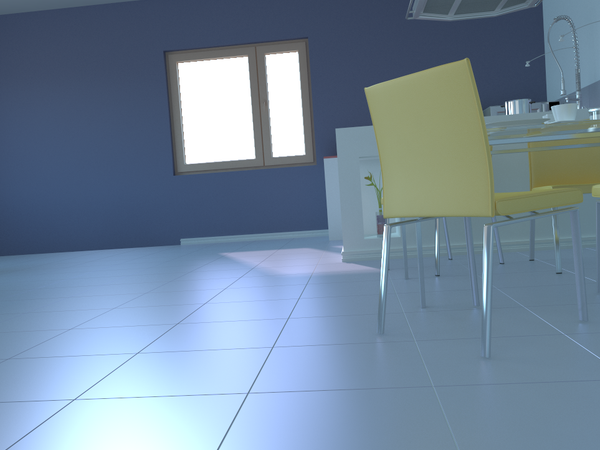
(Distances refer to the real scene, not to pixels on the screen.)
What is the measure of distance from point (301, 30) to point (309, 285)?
3.65 metres

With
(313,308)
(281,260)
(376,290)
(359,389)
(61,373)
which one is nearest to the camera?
(359,389)

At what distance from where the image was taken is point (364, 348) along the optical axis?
1451 millimetres

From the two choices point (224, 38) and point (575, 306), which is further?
point (224, 38)

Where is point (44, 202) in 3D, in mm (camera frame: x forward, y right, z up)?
(5824, -2677, 239)

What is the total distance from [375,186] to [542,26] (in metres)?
3.10

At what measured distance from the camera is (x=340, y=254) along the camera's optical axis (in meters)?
3.74

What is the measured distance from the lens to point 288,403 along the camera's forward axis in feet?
3.62

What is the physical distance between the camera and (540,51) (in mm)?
5235

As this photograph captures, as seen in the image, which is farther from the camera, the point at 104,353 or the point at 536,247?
the point at 536,247

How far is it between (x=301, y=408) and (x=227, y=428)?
6.0 inches

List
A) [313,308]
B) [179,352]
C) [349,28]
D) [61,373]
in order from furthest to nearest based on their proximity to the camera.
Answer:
[349,28]
[313,308]
[179,352]
[61,373]

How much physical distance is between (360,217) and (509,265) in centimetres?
93

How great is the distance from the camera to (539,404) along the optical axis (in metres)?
1.01

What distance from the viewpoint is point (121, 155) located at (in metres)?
5.71

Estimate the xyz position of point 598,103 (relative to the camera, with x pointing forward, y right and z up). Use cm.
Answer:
(414, 225, 91)

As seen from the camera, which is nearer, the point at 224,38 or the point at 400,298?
the point at 400,298

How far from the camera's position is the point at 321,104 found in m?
5.47

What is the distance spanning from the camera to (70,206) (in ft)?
19.0

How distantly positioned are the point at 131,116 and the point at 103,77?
1.60 ft

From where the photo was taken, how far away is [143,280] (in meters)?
3.12

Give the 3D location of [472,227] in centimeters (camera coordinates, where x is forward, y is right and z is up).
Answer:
(325, 102, -1)

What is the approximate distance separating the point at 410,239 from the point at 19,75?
4.65 meters
